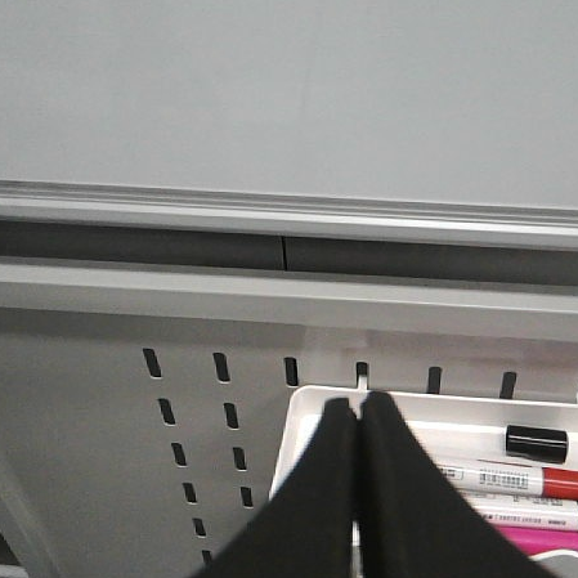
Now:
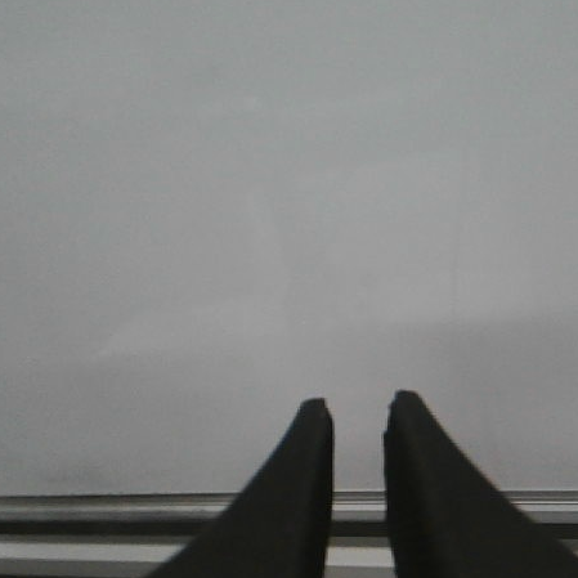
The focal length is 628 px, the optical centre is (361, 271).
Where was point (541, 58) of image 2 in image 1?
out of view
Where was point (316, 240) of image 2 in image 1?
out of view
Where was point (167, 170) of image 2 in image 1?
out of view
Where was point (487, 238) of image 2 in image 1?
out of view
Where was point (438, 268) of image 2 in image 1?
out of view
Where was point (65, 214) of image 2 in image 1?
out of view
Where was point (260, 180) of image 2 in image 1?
out of view
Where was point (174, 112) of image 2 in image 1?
out of view
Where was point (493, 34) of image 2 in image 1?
out of view
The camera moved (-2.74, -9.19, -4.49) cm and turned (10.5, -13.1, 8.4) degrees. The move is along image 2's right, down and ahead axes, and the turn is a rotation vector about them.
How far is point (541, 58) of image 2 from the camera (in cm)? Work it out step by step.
Match in image 1: out of view, so can't triangulate
Depth ≈ 23.3 cm
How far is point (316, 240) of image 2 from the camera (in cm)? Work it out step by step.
Match in image 1: out of view, so can't triangulate
Depth ≈ 28.7 cm
